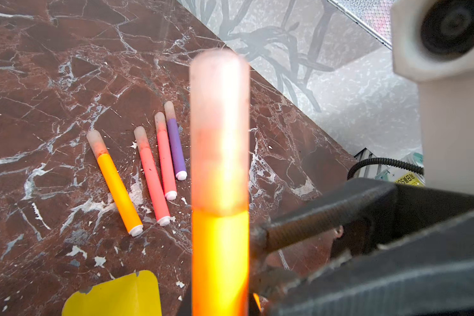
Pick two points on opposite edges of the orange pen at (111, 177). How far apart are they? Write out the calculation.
Physical span ≈ 13.6 cm
Opposite edges: (89, 131), (138, 234)
Span in pixels = √((138 − 89)² + (234 − 131)²) = 114 px
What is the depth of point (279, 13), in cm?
55.2
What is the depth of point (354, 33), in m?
0.484
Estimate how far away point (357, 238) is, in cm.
9.8
